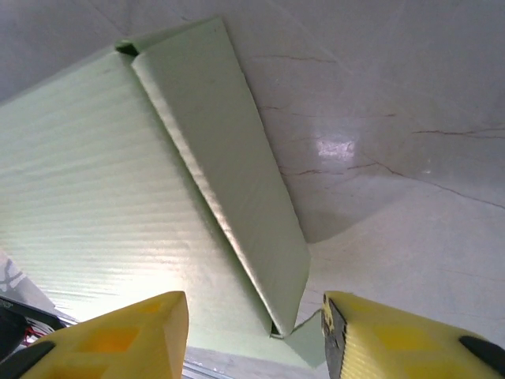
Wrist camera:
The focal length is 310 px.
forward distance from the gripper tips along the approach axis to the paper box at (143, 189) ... 1.2 centimetres
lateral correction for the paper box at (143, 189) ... left
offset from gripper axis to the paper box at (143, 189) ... left 3.2 centimetres / up 3.3 centimetres
